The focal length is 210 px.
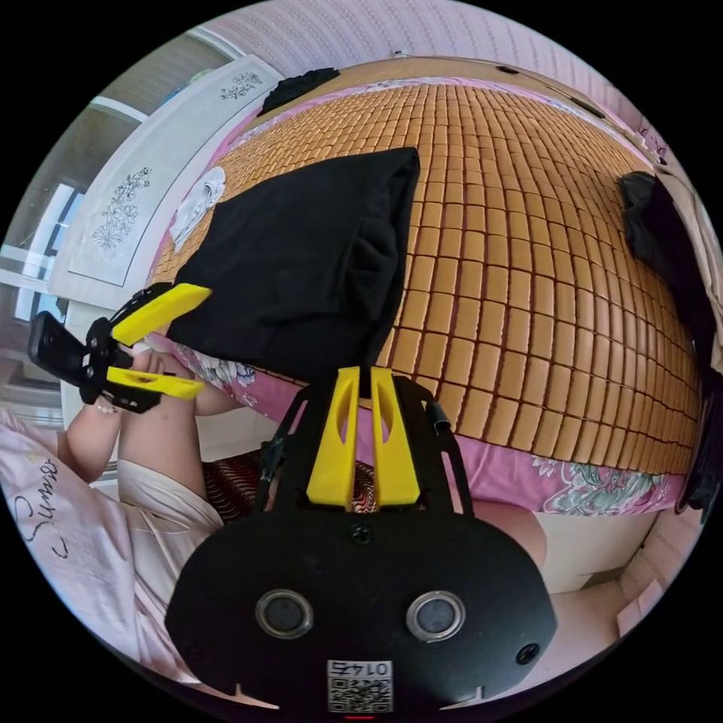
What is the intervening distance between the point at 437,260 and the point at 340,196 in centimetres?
16.2

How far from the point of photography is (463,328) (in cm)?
17.5

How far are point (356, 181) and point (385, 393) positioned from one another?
0.291 meters

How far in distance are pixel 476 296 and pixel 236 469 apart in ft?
1.791

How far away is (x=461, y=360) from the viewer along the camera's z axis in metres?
0.173

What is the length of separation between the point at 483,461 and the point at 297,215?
14.69 inches

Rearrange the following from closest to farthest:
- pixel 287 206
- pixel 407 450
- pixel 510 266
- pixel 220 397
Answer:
1. pixel 407 450
2. pixel 510 266
3. pixel 287 206
4. pixel 220 397

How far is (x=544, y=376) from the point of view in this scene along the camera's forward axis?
0.143 metres

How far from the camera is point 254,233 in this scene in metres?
0.274

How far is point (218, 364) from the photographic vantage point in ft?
0.975

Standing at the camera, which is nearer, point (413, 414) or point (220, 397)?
point (413, 414)

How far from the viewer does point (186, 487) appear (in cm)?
27.2

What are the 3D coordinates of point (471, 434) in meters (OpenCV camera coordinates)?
(0.097, 0.057, 0.163)

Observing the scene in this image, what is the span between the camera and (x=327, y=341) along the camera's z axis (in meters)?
0.211

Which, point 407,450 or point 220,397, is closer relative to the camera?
point 407,450

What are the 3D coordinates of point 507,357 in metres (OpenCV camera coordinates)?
(0.128, -0.010, 0.158)

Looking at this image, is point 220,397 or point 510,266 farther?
point 220,397

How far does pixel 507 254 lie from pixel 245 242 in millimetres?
369

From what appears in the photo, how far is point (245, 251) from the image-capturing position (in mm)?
274

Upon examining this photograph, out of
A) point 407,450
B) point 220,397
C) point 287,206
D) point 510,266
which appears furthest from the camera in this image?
point 220,397

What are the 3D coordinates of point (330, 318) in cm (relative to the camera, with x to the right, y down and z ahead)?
(-3.1, -5.2, 21.2)

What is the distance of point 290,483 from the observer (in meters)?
0.060

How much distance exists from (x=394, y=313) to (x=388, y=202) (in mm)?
142
